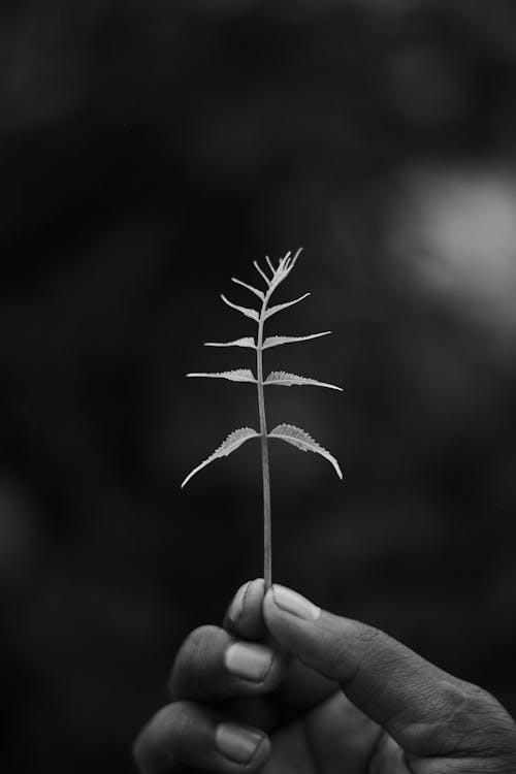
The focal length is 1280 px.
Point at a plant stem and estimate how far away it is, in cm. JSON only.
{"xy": [264, 445], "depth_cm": 40.7}
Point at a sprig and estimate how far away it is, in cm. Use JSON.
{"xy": [261, 382], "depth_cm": 40.5}
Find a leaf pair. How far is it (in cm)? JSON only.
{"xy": [280, 434], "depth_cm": 40.6}
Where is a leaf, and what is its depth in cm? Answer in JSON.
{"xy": [225, 449], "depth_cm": 39.5}
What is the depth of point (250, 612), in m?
0.431
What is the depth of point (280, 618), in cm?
41.8
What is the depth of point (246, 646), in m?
0.446
